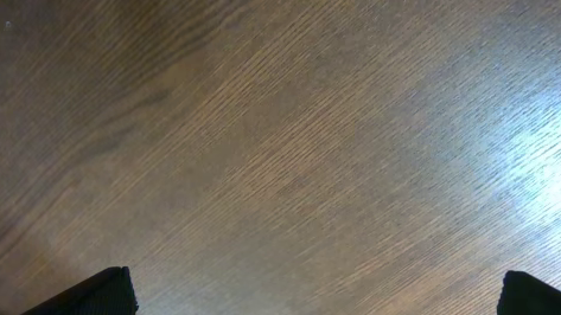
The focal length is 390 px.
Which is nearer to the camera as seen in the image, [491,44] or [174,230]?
[491,44]

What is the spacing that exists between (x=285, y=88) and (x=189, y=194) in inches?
4.10

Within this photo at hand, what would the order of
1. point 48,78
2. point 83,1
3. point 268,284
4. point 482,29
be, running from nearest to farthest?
point 482,29 < point 83,1 < point 48,78 < point 268,284

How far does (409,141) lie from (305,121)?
70 millimetres

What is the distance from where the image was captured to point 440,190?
0.254 metres

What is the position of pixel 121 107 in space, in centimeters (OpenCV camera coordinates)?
(-10.6, -3.4, 26.6)

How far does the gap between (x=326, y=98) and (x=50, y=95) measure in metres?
0.186

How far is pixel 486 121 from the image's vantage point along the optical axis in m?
0.235

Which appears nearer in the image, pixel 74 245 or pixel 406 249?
pixel 406 249

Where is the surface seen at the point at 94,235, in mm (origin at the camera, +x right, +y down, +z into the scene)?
(-139, 58, 303)

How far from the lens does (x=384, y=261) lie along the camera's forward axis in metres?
0.278

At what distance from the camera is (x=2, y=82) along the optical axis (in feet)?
0.892

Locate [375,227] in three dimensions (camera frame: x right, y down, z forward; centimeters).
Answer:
(6.8, 5.0, 27.0)

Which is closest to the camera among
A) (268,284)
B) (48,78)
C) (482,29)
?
(482,29)

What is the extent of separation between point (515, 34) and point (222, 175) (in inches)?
8.17

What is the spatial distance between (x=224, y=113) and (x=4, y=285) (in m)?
0.241

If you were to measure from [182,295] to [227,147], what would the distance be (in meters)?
0.131

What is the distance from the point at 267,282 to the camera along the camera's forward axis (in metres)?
0.298

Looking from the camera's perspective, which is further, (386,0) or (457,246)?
(457,246)

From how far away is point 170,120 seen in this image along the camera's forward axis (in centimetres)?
26.4

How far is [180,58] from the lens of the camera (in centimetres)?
25.0

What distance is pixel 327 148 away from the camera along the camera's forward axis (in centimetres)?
25.6

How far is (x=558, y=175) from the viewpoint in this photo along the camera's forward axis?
0.240 m
